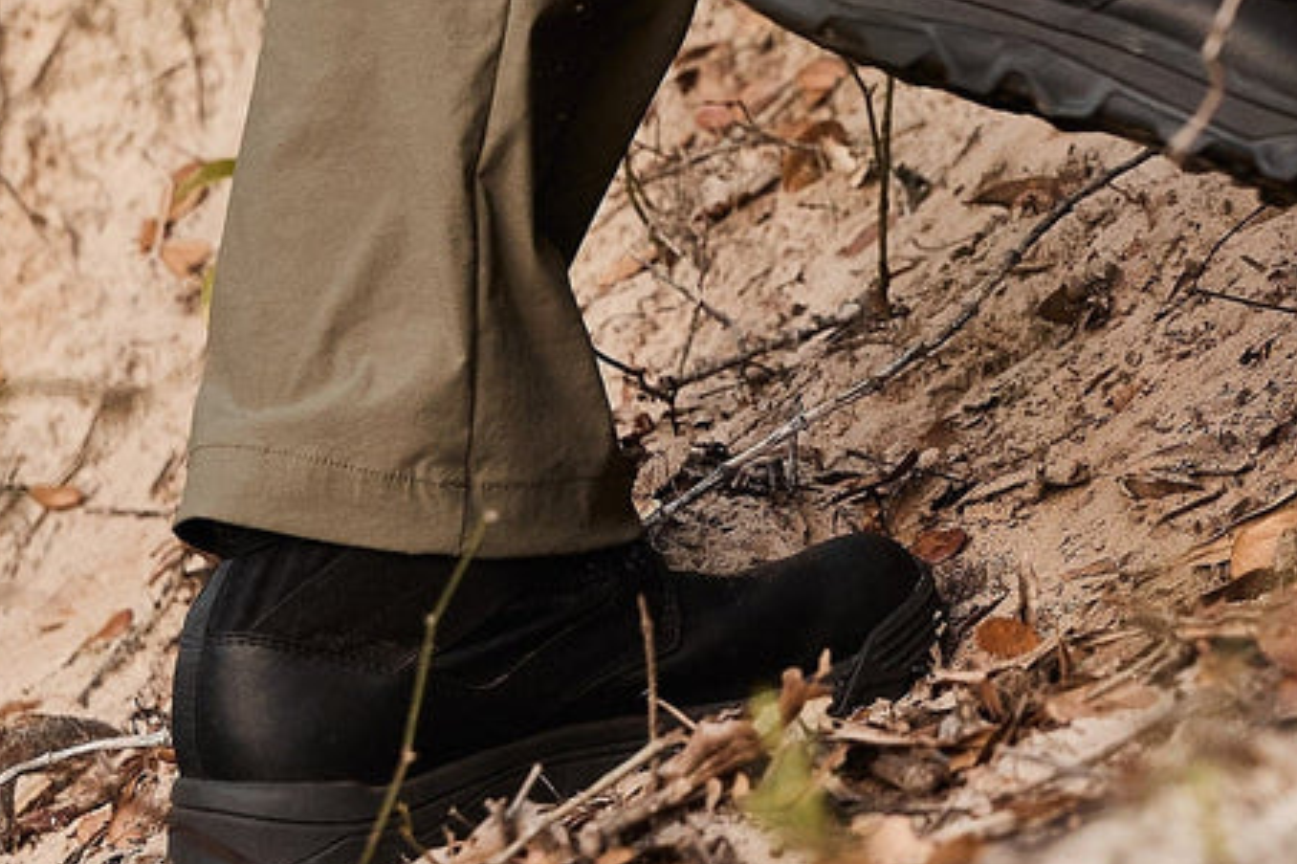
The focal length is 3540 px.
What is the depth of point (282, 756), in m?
1.15
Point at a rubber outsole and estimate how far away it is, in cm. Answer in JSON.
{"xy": [1134, 76], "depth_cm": 110.6}
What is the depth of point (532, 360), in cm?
113.5
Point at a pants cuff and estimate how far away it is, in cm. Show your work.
Position in the image: (400, 506)
Edge pixels: (187, 489), (641, 529)
Size in the image = √((641 - 187)² + (529 - 489)²) = 456 px
Physical size ≈ 14.5 cm
Distance from the camera = focal length × physical size / size in the image = 3540 × 14.5 / 456 = 112.6 cm
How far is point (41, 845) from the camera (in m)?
1.35
